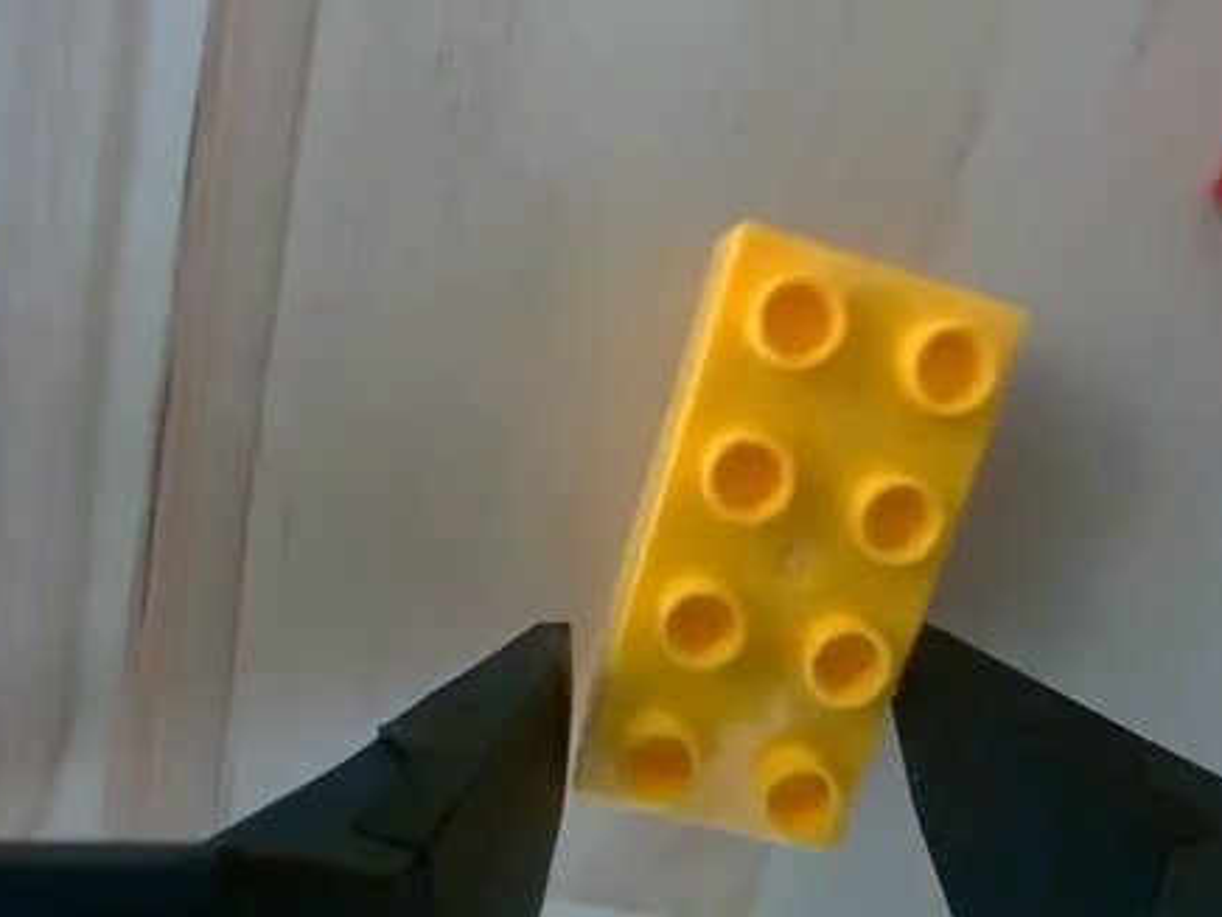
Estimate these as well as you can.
Q1. Is the yellow block's width under 2 cm?
A1. No

Q2. Looking at this picture, how long is the yellow block?
A2. 6.0 cm

